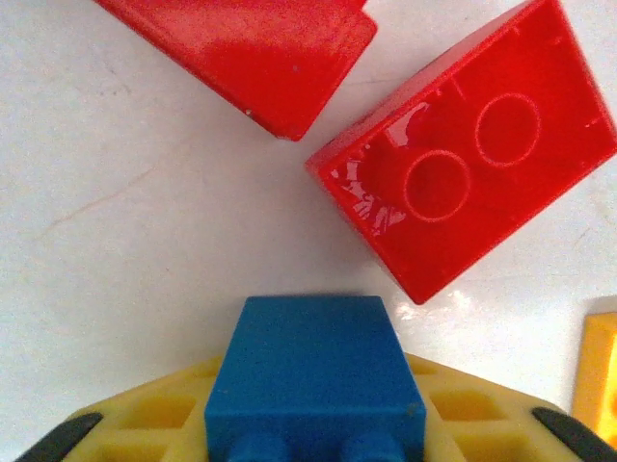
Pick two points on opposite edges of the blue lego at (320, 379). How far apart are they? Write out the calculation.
Real span ≈ 3.3 cm
Edge pixels: (217, 379), (413, 379)
Apparent span = 413 - 217 = 196 px
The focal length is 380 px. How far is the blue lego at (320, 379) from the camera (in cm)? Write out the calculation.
Depth = focal length × real span / apparent span = 380 × 3.3 / 196 = 6.4 cm
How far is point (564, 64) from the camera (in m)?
0.063
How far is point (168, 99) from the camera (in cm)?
7.6
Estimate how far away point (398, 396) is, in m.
0.060
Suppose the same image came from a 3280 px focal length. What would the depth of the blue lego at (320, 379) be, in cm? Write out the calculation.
Depth = focal length × real span / apparent span = 3280 × 3.3 / 196 = 55.2 cm
